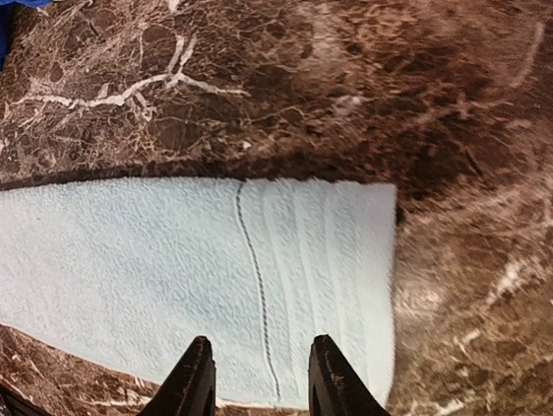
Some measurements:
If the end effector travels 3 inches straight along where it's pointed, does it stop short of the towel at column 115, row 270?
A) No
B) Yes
B)
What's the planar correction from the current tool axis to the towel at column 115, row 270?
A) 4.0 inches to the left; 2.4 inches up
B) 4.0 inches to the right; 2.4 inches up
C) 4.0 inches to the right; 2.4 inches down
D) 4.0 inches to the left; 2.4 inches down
D)
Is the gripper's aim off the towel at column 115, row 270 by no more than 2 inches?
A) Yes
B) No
B)
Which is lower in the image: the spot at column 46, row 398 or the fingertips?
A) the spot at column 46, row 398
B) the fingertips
A)
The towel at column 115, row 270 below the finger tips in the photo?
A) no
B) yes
A)
